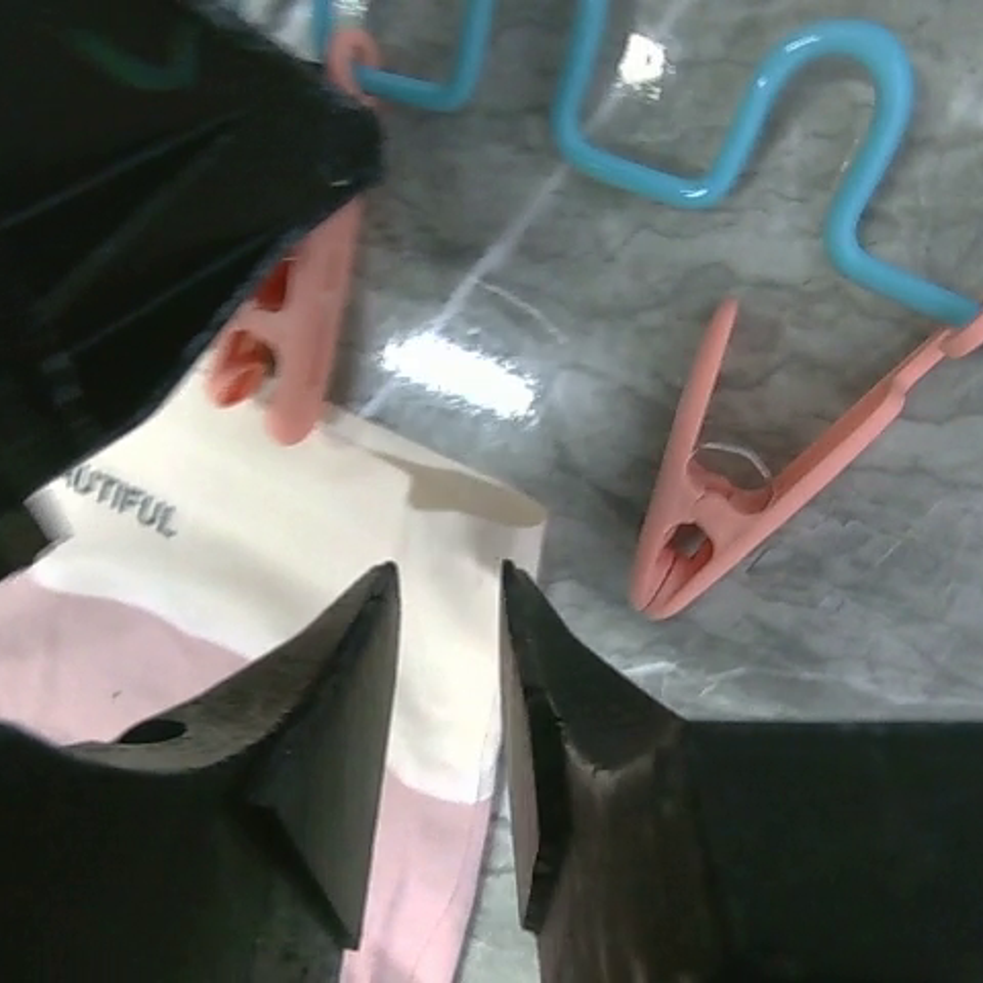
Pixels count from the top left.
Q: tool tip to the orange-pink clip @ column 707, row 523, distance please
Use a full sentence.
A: Measured at the fingertips, my distance to the orange-pink clip @ column 707, row 523 is 48mm.
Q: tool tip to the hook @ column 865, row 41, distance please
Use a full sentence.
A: Measured at the fingertips, my distance to the hook @ column 865, row 41 is 110mm.
